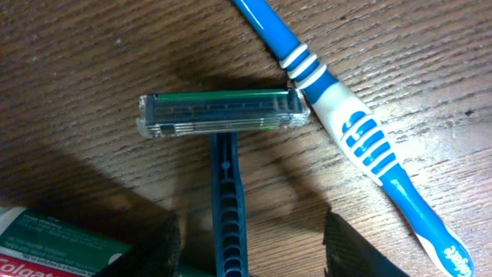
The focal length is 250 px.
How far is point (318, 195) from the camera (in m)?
0.092
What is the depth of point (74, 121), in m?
0.076
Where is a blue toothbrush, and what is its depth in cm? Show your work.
Position in the image: (349, 121)
Edges: (340, 147), (377, 120)
Span in the image = √((377 − 340)² + (147 − 120)²) = 46 px
Real span ≈ 1.2 cm
Distance = focal length × real span ÷ span in the image = 250 × 1.2 ÷ 46 = 6.5 cm
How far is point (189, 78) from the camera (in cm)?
7.2
